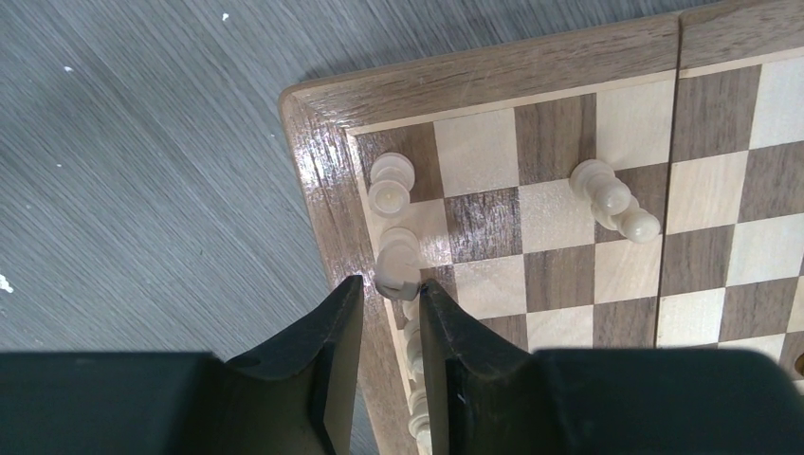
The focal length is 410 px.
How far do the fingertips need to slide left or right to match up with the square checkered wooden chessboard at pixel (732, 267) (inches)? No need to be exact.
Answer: For the square checkered wooden chessboard at pixel (732, 267): 6 in right.
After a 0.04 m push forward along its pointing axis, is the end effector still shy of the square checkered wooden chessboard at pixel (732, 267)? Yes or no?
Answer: no
